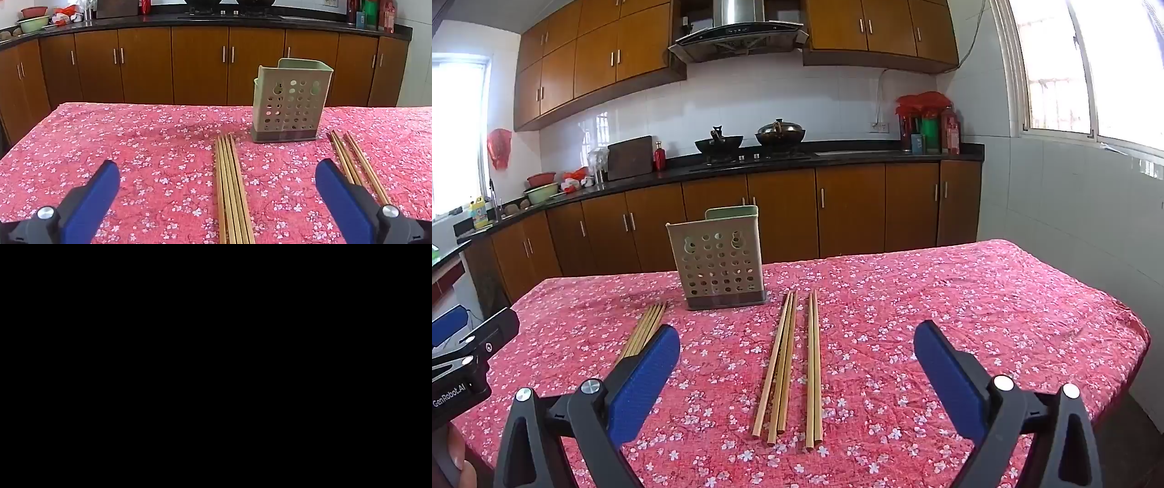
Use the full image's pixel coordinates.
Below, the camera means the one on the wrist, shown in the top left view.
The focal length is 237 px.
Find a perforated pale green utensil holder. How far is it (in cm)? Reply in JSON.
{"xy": [291, 101], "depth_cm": 38.1}
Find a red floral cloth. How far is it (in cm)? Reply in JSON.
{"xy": [151, 154], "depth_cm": 36.6}
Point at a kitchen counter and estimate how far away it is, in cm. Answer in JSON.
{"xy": [220, 21], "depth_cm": 142.5}
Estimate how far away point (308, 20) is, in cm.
168.5
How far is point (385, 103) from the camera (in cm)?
165.2
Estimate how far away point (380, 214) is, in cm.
6.2
